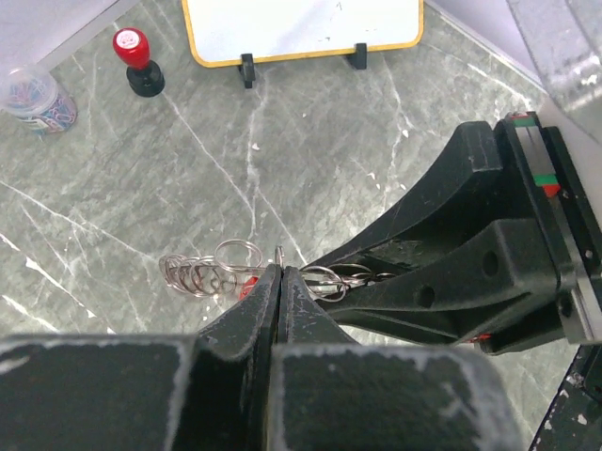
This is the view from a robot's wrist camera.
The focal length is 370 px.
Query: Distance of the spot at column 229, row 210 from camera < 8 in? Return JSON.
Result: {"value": false}
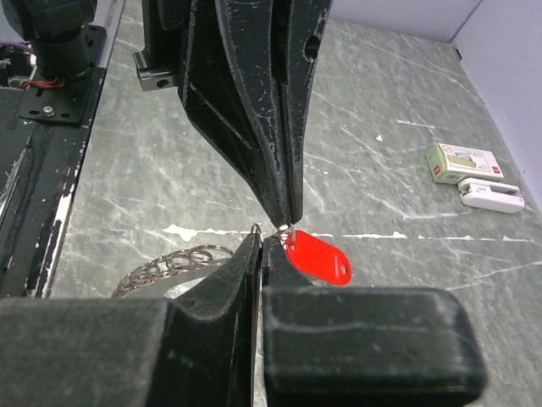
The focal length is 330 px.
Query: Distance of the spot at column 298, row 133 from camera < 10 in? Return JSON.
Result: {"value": true}
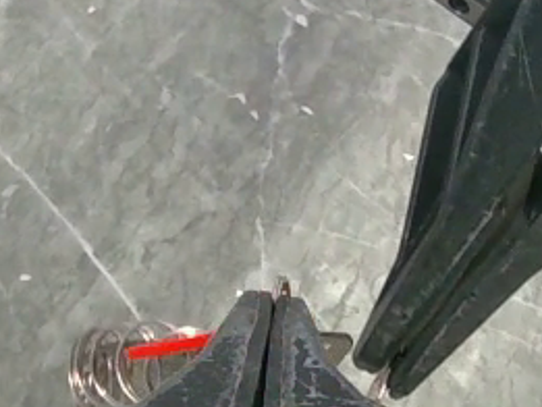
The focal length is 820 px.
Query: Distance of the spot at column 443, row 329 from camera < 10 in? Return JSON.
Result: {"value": true}
